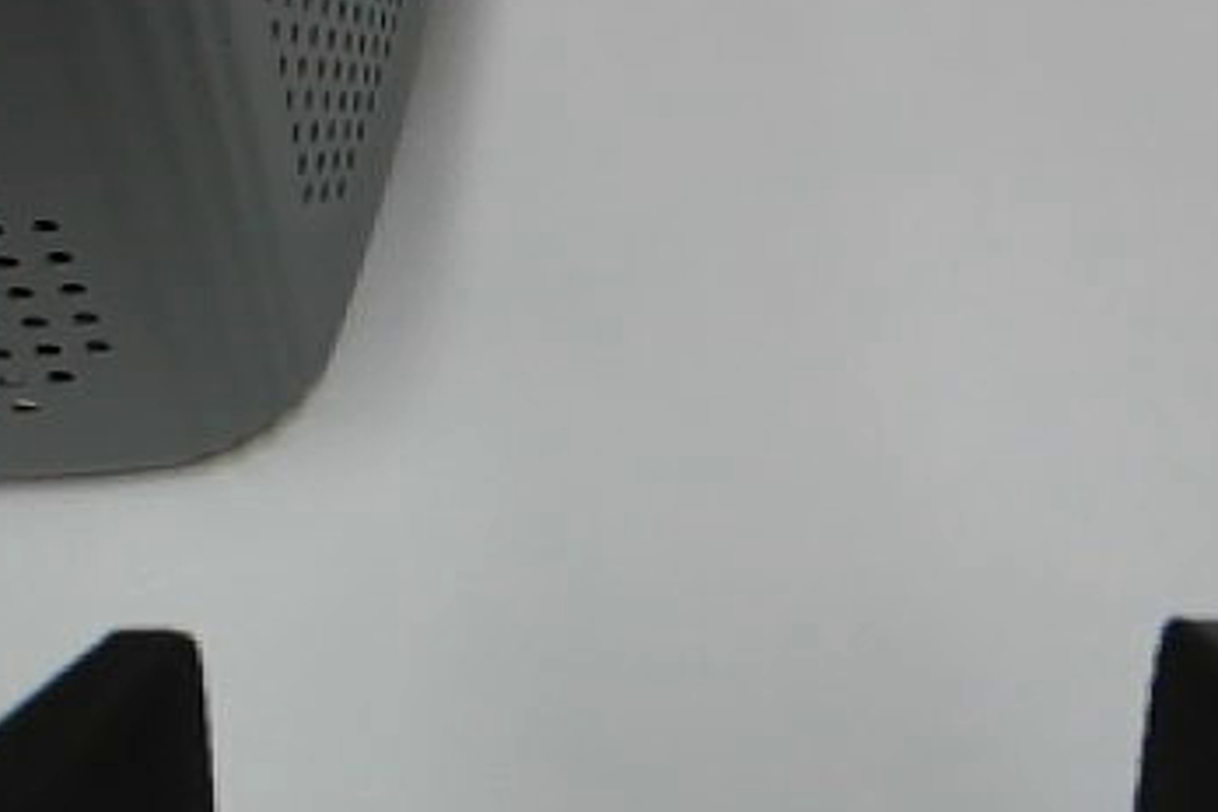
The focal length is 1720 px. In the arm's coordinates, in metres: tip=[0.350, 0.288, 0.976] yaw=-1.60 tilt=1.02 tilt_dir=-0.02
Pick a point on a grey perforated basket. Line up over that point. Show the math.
Grey perforated basket: pixel (12, 197)
Going straight down, the gripper lands: below the image
Offset right in the image: about -0.128 m
Offset up in the image: about 0.174 m
Image right, in the arm's axes = (cos(yaw), sin(yaw)) = (cos(-1.60), sin(-1.60)) = (-0.029, -1.000)
Image up, in the arm's axes = (-sin(yaw), cos(yaw)) = (1.000, -0.029)
Move = offset right * image right + offset up * image up = -0.128 * (-0.029, -1.000) + 0.174 * (1.000, -0.029) = (0.178, 0.123) m
Target = tip + move = (0.350, 0.288) + (0.178, 0.123) = (0.528, 0.411) m
Length of the move = sqrt(0.178^2 + 0.123^2) = 0.216 m
Lined up to begin with (within 0.02 m)? 0.216 >= 0.02, so no
